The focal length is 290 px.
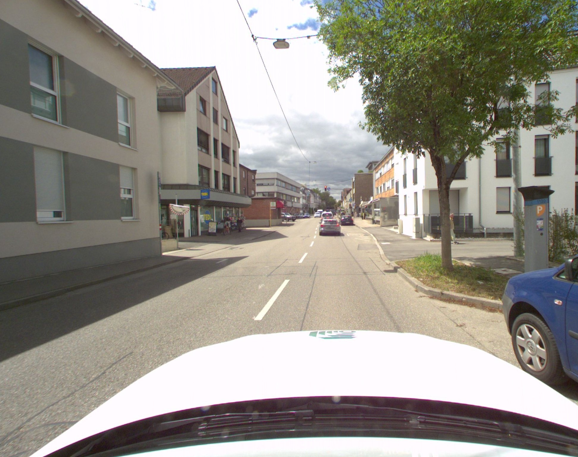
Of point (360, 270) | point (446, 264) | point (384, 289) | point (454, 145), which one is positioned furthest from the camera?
point (360, 270)

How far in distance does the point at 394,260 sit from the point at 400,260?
25 centimetres

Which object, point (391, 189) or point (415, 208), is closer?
point (415, 208)

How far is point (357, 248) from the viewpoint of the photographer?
14.7 metres

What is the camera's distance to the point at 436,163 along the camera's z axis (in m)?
7.03

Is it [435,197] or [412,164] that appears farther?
[412,164]

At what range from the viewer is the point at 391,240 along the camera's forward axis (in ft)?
58.5

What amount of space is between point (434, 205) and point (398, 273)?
41.5 ft

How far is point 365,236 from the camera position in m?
23.2

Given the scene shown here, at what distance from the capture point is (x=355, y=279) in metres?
7.27

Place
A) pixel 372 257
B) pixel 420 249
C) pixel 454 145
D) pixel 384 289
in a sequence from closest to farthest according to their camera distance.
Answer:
1. pixel 454 145
2. pixel 384 289
3. pixel 372 257
4. pixel 420 249

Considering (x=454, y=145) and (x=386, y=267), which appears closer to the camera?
(x=454, y=145)

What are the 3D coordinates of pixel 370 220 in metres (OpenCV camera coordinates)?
(13.08, -1.22, 45.51)

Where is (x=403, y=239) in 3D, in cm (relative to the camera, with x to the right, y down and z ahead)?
(752, 70, 1818)

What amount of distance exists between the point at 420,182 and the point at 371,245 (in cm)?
605

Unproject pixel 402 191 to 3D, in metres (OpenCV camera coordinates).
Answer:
(9.41, -2.98, 22.84)

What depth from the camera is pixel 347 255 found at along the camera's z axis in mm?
12244

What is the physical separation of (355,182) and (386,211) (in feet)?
127

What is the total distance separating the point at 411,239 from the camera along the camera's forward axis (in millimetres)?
17945

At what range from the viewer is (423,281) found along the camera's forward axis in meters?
6.13

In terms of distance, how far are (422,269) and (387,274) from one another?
950mm

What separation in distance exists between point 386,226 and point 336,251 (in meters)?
21.1

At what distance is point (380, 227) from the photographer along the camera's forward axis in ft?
105
